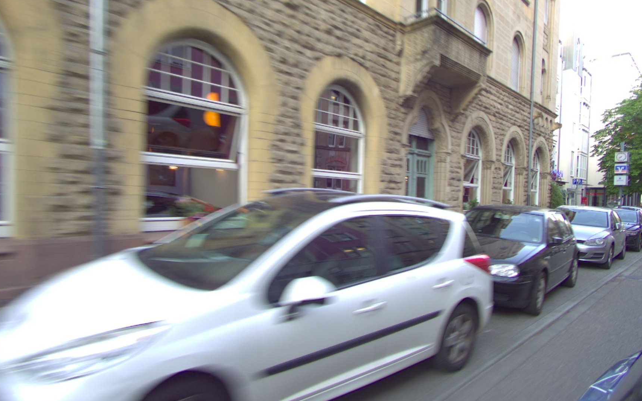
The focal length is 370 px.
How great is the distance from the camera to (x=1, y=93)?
453 cm

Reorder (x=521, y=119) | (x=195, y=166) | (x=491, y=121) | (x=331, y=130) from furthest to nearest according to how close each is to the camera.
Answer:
(x=521, y=119)
(x=491, y=121)
(x=331, y=130)
(x=195, y=166)

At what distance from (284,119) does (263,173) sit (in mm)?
1042

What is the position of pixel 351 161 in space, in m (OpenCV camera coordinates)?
(0.75, -0.92, 9.06)

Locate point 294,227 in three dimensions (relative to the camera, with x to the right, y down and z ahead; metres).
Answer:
(-0.18, 0.18, 2.52)

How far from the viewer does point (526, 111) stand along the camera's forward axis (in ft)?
50.5

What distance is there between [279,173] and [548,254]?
171 inches

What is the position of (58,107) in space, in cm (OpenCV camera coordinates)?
(-317, -108, 434)

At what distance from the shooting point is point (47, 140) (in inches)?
169

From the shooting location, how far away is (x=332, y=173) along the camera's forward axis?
320 inches

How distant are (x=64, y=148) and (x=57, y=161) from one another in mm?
168

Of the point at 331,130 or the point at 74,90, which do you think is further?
the point at 331,130

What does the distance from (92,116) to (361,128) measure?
5.74m

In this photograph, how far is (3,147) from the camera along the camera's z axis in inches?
169

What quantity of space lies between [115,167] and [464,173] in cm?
1005

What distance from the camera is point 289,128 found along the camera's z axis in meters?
6.78

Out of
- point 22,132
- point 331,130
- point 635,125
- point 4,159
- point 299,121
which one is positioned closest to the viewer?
point 22,132

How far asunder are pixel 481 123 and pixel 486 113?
1.52 ft

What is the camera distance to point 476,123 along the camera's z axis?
12283 mm

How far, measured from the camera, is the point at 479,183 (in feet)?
43.9

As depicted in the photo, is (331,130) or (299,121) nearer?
(299,121)

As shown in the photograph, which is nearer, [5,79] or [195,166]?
[5,79]

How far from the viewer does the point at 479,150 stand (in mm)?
13487
